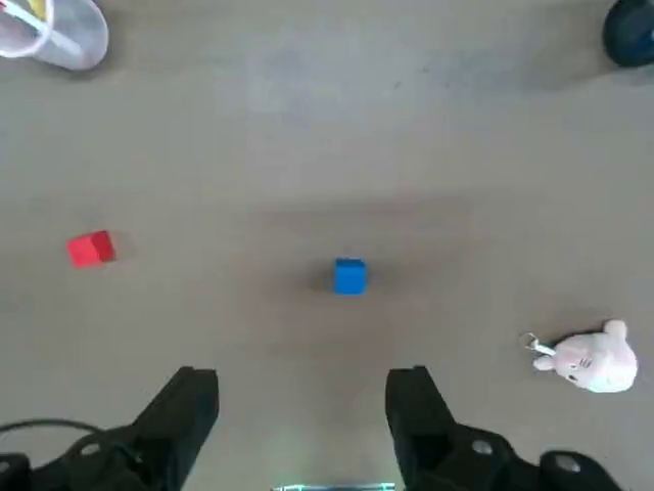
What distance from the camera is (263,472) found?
617mm

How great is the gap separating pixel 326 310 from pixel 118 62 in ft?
1.291

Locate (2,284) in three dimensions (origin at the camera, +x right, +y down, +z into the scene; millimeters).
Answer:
(-446, 48, 534)

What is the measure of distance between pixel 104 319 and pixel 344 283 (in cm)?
34.1

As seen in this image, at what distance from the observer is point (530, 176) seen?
1.587 feet

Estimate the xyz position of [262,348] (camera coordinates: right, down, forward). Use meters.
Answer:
(-0.096, 0.138, 0.555)

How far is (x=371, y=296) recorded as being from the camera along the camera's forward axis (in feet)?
1.740

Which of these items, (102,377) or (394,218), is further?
(102,377)

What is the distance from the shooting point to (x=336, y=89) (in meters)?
0.460

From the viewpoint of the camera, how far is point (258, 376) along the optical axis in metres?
0.568

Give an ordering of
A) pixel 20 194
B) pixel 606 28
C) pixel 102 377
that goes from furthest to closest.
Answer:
1. pixel 102 377
2. pixel 20 194
3. pixel 606 28

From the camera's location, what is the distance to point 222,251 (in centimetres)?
51.6

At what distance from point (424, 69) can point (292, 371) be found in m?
0.430

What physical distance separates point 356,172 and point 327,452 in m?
0.425

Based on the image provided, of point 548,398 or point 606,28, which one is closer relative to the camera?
point 606,28

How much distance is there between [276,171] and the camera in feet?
1.597

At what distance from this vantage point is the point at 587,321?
0.538 metres

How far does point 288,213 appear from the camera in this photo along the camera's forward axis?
1.643 ft

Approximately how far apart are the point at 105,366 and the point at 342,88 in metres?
0.505

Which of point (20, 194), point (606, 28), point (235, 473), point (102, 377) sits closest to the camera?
point (606, 28)

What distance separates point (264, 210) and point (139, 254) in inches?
7.01

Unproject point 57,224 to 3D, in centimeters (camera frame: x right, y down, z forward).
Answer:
(-35.4, -3.3, 50.9)

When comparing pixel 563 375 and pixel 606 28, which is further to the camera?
pixel 563 375
